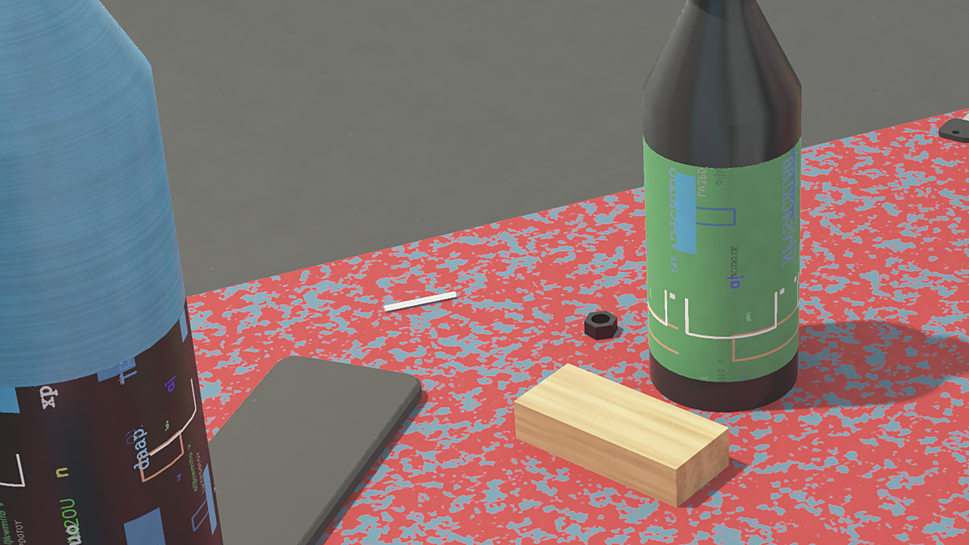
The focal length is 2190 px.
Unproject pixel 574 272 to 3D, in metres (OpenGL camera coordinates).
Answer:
(0.042, 0.000, -1.006)

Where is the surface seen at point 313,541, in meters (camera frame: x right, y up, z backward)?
(-0.065, -0.103, -0.834)

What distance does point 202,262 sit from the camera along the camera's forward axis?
2.302m

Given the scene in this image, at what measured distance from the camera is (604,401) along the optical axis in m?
0.879

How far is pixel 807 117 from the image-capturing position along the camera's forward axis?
2510 millimetres

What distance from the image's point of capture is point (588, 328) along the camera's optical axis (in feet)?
3.129

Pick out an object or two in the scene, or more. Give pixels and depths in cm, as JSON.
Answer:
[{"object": "nut", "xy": [600, 325], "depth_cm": 95.1}, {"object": "block", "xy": [622, 434], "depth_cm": 85.7}]

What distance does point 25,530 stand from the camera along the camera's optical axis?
26.98 inches

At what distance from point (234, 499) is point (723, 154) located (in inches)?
9.14

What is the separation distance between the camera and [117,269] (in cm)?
65.2

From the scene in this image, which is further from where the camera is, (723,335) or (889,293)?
(889,293)

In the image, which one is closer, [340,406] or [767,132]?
[767,132]

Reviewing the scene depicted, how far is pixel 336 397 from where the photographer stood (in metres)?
0.911

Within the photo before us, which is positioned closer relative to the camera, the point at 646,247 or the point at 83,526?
the point at 83,526

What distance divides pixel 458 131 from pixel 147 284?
187.8 cm

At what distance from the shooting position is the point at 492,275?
1007mm

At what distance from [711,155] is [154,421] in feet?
0.863

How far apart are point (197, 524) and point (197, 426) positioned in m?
0.033
